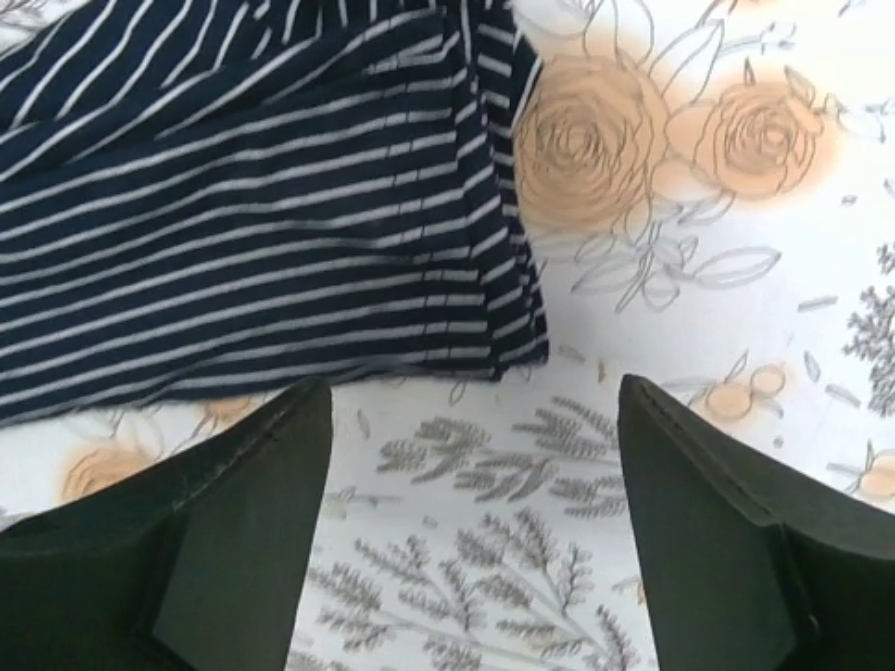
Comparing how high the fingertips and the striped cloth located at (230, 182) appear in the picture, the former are lower.
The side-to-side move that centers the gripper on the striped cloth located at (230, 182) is 5cm to the left.
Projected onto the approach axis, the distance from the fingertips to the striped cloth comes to 4cm.
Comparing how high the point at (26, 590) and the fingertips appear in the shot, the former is lower.
